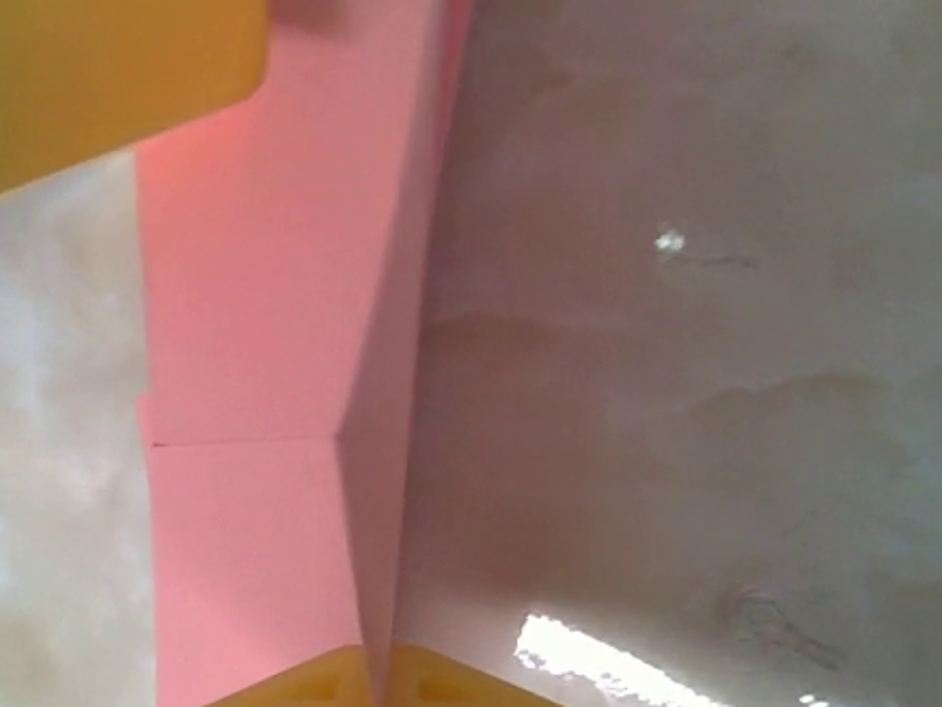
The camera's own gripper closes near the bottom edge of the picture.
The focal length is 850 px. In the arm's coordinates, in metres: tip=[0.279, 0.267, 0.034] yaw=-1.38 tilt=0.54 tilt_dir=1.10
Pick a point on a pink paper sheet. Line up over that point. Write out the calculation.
Pink paper sheet: at (283, 208)
Where the gripper would land: (463, 603)
Offset right in the image ≈ -0.026 m
Offset up in the image ≈ 0.054 m
Image right, in the arm's axes = (cos(yaw), sin(yaw)) = (cos(-1.38), sin(-1.38)) = (0.190, -0.982)
Image up, in the arm's axes = (-sin(yaw), cos(yaw)) = (0.982, 0.190)
Move = offset right * image right + offset up * image up = -0.026 * (0.190, -0.982) + 0.054 * (0.982, 0.190) = (0.048, 0.036) m
New position = tip + move = (0.279, 0.267) + (0.048, 0.036) = (0.327, 0.303) m
Distance to move = sqrt(0.048^2 + 0.036^2) = 0.060 m
Lined up to begin with (within 0.02 m)? 0.060 >= 0.02, so no
